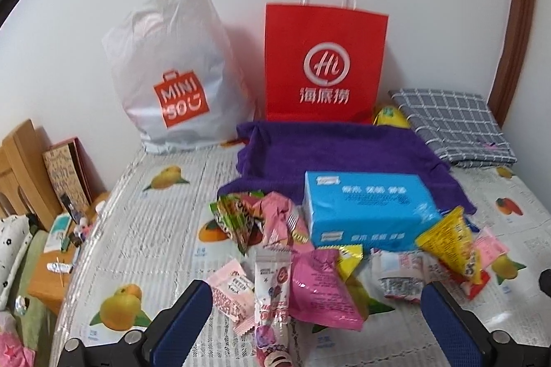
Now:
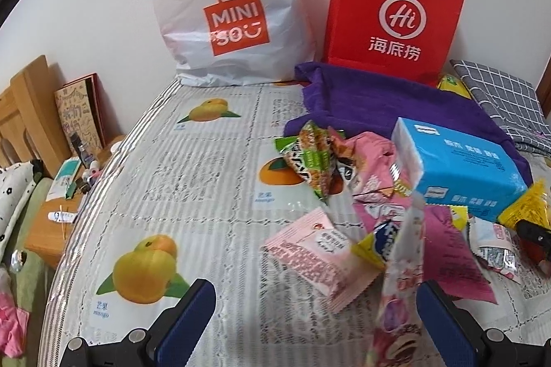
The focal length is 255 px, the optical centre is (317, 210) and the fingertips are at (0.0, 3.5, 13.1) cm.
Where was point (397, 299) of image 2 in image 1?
[262, 326]
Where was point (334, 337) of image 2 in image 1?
[241, 353]
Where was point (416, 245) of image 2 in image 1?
[275, 288]
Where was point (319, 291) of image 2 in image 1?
[232, 321]
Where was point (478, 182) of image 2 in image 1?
[373, 221]
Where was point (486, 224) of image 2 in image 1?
[392, 256]
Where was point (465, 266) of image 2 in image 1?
[331, 300]
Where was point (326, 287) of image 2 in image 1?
[234, 318]
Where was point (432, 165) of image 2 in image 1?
[322, 215]
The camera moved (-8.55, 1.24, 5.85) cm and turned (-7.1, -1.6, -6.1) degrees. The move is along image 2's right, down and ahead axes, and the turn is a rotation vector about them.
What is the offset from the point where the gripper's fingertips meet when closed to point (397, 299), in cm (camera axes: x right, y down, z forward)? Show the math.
In image 1: (262, 326)
Lens distortion: too large to triangulate
Depth: about 12.3 cm
Right of the camera: about 4.2 cm
Down from the camera: about 4.6 cm
Offset = (right, down, depth) - fingertips = (4.2, 4.6, 12.3) - (0.0, 3.5, 13.1) = (4.2, 1.1, -0.8) cm
Between the fingers? maybe
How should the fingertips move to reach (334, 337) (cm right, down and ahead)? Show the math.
In image 1: (241, 353)
Lens distortion: too large to triangulate
Depth: about 15.2 cm
Right of the camera: about 1.2 cm
Down from the camera: about 8.3 cm
Offset = (right, down, depth) - fingertips = (1.2, 8.3, 15.2) - (0.0, 3.5, 13.1) = (1.2, 4.8, 2.1) cm
Between the fingers? no
